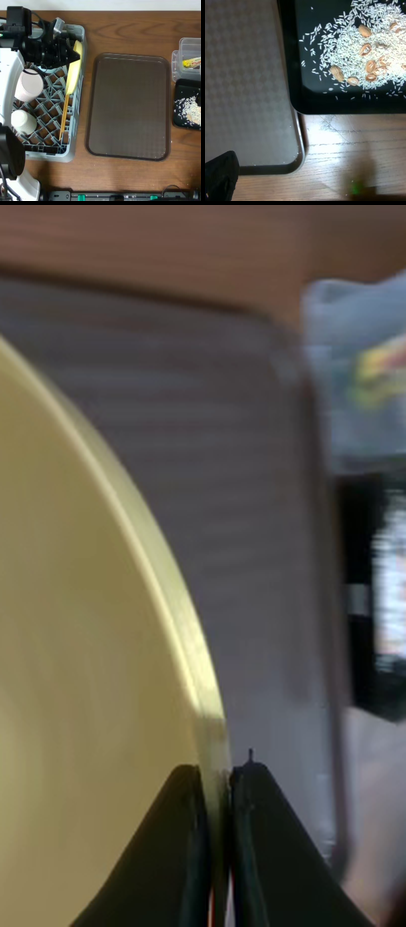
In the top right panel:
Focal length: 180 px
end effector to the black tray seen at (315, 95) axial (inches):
8
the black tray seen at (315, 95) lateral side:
left
